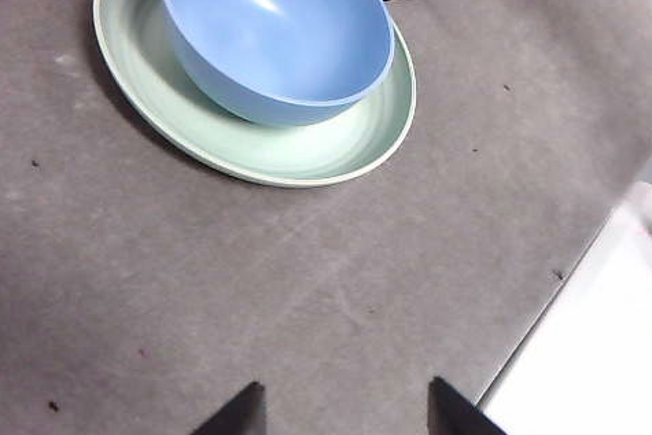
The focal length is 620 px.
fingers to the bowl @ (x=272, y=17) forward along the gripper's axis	33.3 cm
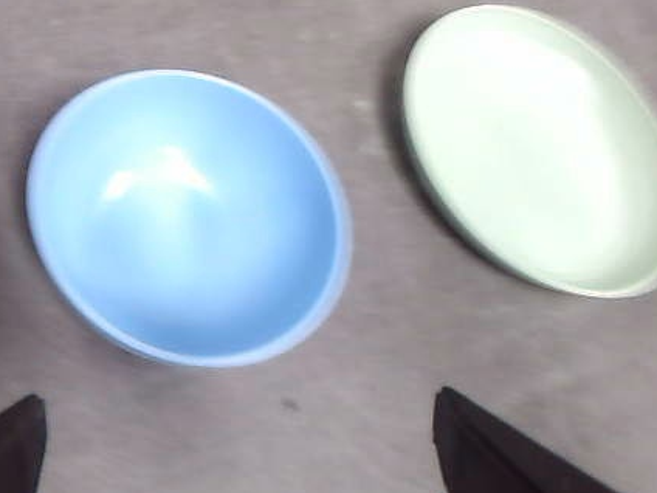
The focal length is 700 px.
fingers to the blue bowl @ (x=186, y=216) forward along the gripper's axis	22.4 cm
